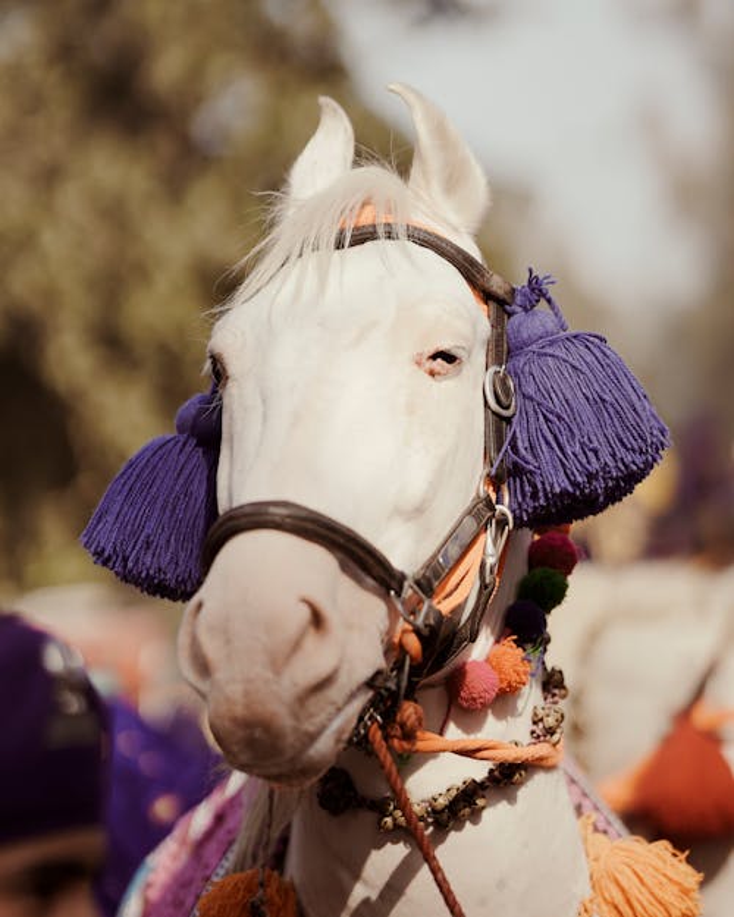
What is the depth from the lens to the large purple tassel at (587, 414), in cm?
274.0
